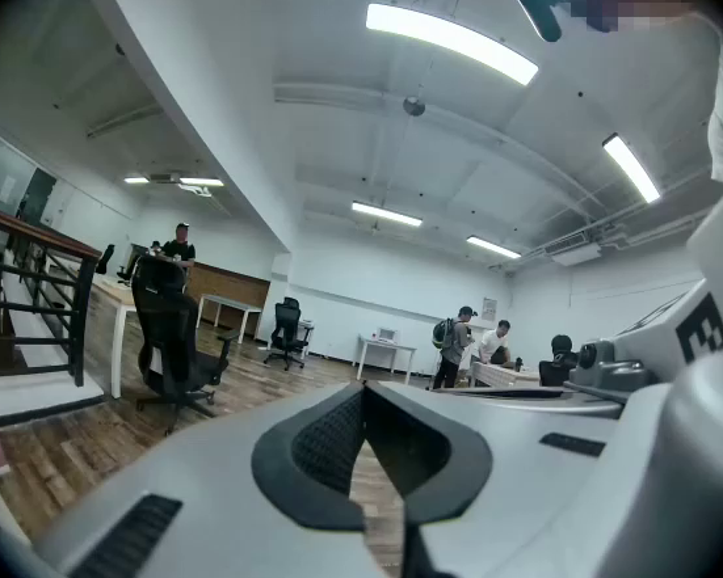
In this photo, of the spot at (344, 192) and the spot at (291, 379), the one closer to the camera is the spot at (291, 379).
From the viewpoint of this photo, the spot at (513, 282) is 4.34 metres away.
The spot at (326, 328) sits 4.07 metres from the camera.
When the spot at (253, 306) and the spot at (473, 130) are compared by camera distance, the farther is the spot at (253, 306).
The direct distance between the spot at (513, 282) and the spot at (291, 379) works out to 5.34 metres.
